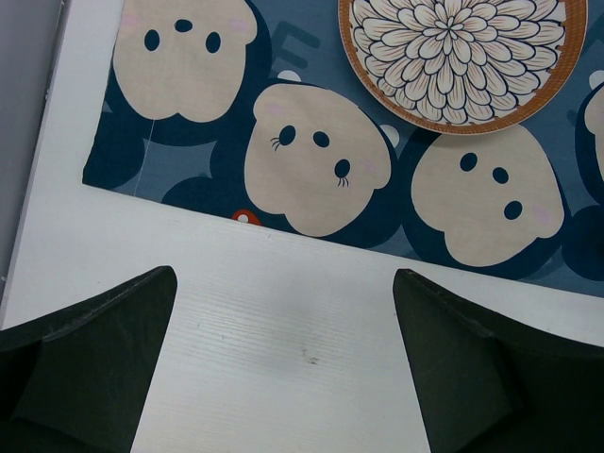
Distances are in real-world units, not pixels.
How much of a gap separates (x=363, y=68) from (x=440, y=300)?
25.3 centimetres

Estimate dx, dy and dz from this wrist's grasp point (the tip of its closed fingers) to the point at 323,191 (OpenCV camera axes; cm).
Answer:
(2.8, -5.4, 18.2)

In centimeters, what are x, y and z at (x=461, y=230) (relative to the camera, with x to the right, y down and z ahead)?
(14.7, -0.2, 33.1)

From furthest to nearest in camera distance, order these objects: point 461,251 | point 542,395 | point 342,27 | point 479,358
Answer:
1. point 461,251
2. point 342,27
3. point 479,358
4. point 542,395

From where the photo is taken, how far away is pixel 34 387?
0.071 m

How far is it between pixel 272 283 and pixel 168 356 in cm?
11.5

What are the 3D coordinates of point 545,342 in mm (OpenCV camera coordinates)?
(50, 22, 73)

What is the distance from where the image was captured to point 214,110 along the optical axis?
33.2 cm

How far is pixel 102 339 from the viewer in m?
0.095

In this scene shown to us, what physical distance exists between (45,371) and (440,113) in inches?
12.91

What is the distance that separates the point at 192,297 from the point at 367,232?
168mm

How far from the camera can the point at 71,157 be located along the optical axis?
33.3 centimetres

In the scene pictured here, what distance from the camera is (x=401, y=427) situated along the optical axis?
0.334 m

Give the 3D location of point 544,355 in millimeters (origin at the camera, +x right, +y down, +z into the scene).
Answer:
(41, 20, 60)

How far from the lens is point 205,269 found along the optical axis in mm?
333

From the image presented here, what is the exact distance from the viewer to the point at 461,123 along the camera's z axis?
1.017 ft

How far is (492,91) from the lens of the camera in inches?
12.76

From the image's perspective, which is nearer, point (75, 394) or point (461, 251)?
point (75, 394)

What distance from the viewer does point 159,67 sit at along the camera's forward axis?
332mm

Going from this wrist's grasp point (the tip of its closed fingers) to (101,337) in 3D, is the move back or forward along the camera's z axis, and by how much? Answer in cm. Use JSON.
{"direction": "back", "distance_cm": 5.5}

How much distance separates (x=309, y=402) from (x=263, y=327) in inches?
3.13

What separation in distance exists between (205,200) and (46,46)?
0.230 metres

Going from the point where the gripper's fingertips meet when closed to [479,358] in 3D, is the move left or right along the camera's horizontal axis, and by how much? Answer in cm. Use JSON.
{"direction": "right", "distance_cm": 4.5}

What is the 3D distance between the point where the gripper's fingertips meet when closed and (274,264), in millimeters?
184

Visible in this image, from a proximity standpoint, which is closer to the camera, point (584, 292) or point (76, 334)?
point (76, 334)

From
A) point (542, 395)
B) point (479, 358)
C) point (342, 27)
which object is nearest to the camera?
point (542, 395)

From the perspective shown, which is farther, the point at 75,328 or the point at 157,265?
the point at 157,265
